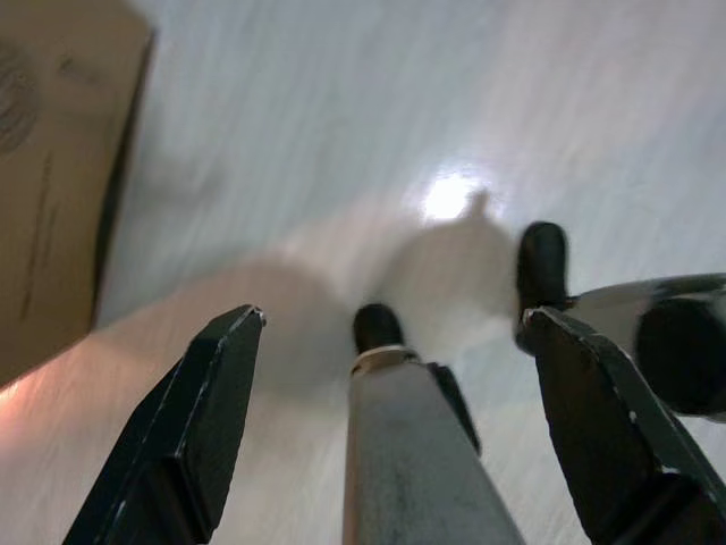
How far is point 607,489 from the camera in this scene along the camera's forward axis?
0.248ft

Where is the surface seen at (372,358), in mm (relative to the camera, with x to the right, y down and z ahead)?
(5, 78, 416)

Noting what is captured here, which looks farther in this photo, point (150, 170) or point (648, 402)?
point (150, 170)

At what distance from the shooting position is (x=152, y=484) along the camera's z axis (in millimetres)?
65

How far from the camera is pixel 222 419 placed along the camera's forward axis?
0.082 metres

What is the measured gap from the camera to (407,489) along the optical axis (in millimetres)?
158

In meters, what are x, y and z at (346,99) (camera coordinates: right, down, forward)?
(-0.026, -0.225, 0.599)

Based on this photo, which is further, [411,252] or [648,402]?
[411,252]

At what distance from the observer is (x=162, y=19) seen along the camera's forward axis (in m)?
0.571

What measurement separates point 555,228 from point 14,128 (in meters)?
0.585

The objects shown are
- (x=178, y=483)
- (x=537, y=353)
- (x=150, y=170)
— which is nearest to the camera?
(x=178, y=483)

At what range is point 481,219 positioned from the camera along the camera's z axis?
623mm

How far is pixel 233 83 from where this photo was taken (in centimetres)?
59.6

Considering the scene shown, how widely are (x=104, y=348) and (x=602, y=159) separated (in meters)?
0.723

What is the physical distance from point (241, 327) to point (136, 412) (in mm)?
28

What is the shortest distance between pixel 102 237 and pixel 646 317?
0.603 m

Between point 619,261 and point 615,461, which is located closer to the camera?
point 615,461

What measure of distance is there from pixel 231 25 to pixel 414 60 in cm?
23.9

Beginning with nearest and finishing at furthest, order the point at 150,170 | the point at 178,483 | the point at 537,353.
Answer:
the point at 178,483, the point at 537,353, the point at 150,170

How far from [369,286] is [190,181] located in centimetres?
27.7

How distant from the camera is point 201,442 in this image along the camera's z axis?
0.239 feet

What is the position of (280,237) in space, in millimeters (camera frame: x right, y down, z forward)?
(-115, -45, 620)

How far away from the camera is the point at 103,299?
0.624 m
